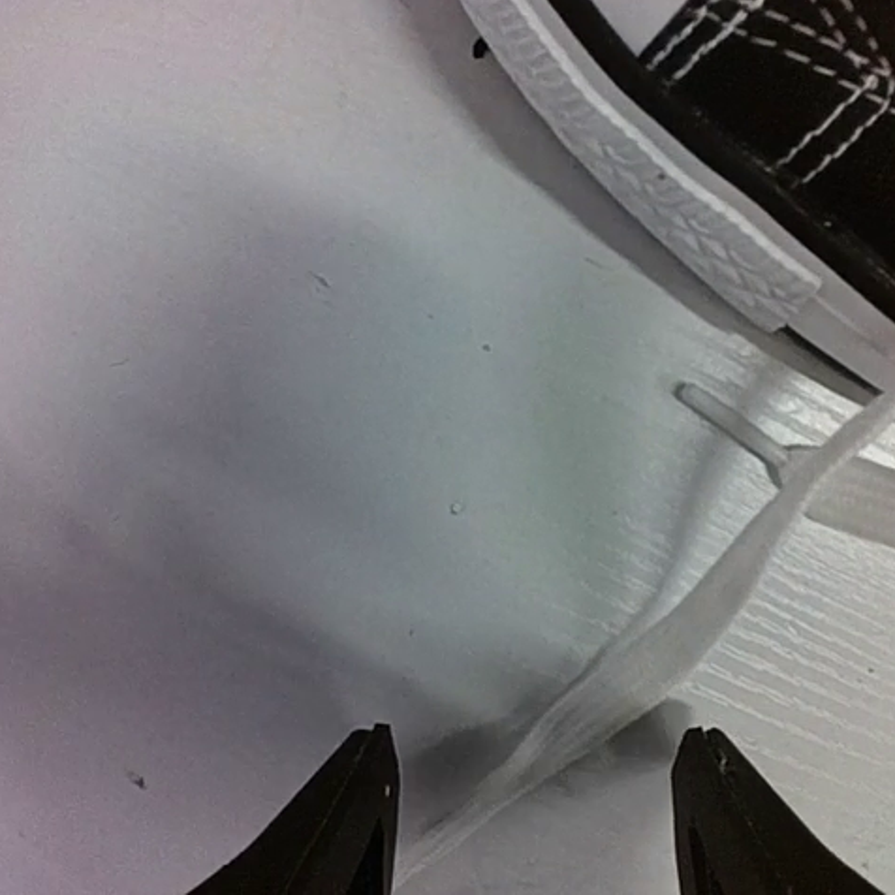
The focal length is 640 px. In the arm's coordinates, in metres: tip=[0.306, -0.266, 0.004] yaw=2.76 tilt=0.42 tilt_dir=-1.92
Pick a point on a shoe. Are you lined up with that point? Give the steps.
Shoe: at (850, 170)
Spot straight below the gripper: (546, 743)
Error right in the image ~ 0.034 m
Error up in the image ~ 0.082 m
Image right, in the arm's axes = (cos(yaw), sin(yaw)) = (cos(2.76), sin(2.76)) = (-0.928, 0.372)
Image up, in the arm's axes = (-sin(yaw), cos(yaw)) = (-0.372, -0.928)
Move = error right * image right + error up * image up = 0.034 * (-0.928, 0.372) + 0.082 * (-0.372, -0.928) = (-0.062, -0.063) m
Goal = tip + move = (0.306, -0.266) + (-0.062, -0.063) = (0.244, -0.329) m
Distance to move = sqrt((-0.062)**2 + (-0.063)**2) = 0.088 m
Lined up (within 0.02 m)? 0.088 >= 0.02, so no
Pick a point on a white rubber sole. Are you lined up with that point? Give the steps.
White rubber sole: at (724, 237)
Spot straight below the gripper: (546, 743)
Error right in the image ~ 0.022 m
Error up in the image ~ 0.076 m
Image right, in the arm's axes = (cos(yaw), sin(yaw)) = (cos(2.76), sin(2.76)) = (-0.928, 0.372)
Image up, in the arm's axes = (-sin(yaw), cos(yaw)) = (-0.372, -0.928)
Move = error right * image right + error up * image up = 0.022 * (-0.928, 0.372) + 0.076 * (-0.372, -0.928) = (-0.049, -0.062) m
Goal = tip + move = (0.306, -0.266) + (-0.049, -0.062) = (0.257, -0.328) m
Distance to move = sqrt((-0.049)**2 + (-0.062)**2) = 0.079 m
Lined up (within 0.02 m)? 0.079 >= 0.02, so no
